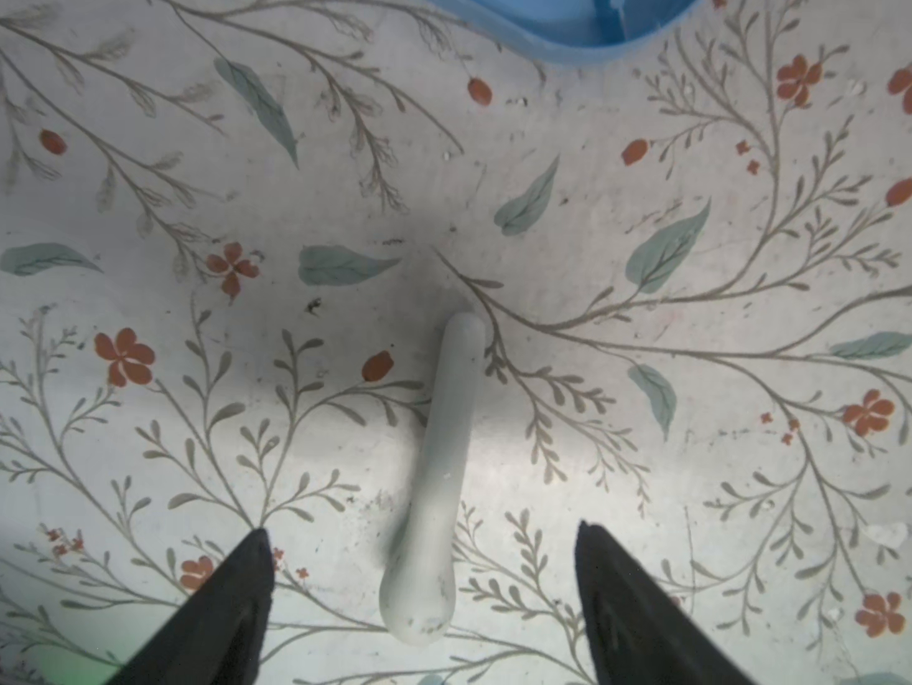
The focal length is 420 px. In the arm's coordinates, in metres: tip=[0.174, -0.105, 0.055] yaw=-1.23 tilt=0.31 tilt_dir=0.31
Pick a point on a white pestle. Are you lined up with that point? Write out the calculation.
White pestle: at (417, 595)
Going straight down, the gripper lands at: (419, 453)
Offset right in the picture ~ -0.001 m
Offset up in the picture ~ -0.035 m
Picture right, in the arm's axes = (cos(yaw), sin(yaw)) = (cos(-1.23), sin(-1.23)) = (0.334, -0.942)
Picture up, in the arm's axes = (-sin(yaw), cos(yaw)) = (0.942, 0.334)
Move = offset right * picture right + offset up * picture up = -0.001 * (0.334, -0.942) + (-0.035) * (0.942, 0.334) = (-0.033, -0.011) m
New position = tip + move = (0.174, -0.105) + (-0.033, -0.011) = (0.141, -0.116) m
Distance to move = sqrt((-0.033)**2 + (-0.011)**2) = 0.035 m
Lined up (within 0.02 m)? 0.035 >= 0.02, so no
